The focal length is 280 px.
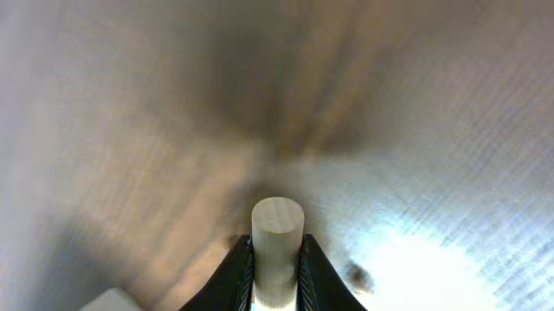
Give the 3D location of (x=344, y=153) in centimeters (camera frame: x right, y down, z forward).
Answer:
(3.7, 0.0, 14.7)

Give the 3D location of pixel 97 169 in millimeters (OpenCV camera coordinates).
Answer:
(-129, 11, 203)

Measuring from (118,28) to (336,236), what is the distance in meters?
0.187

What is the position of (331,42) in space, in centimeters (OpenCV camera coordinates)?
(2.9, -5.6, 14.1)

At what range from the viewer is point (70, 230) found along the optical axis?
22.2 centimetres

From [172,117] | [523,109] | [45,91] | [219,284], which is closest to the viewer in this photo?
[219,284]

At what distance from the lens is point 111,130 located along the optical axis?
0.636 feet

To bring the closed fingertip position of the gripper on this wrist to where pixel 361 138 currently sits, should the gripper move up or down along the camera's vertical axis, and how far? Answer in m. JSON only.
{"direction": "up", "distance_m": 0.043}

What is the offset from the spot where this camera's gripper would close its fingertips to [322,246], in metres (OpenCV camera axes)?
(0.027, 0.017, 0.064)

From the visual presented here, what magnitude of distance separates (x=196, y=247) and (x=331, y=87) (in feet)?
0.433

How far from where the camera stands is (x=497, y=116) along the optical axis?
12.4 cm

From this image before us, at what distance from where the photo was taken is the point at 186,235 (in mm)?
187

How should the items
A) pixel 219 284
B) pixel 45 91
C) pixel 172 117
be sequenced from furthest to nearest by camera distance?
pixel 45 91
pixel 172 117
pixel 219 284

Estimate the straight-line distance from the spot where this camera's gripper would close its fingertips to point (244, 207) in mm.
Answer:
77

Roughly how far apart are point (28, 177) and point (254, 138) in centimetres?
20.4

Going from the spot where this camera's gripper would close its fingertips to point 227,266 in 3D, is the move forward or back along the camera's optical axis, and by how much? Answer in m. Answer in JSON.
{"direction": "back", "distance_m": 0.021}

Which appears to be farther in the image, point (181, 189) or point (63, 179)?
point (63, 179)

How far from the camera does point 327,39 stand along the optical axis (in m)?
0.142

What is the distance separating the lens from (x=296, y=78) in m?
0.149

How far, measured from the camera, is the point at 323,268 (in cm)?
7.2

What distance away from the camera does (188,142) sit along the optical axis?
17.6 cm

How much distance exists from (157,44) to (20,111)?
0.142m

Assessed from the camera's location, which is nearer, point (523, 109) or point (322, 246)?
point (523, 109)

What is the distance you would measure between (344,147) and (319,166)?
0.65 inches

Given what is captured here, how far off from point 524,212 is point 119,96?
0.235 metres

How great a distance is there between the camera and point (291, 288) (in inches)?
3.56

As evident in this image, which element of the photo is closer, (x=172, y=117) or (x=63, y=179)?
(x=172, y=117)
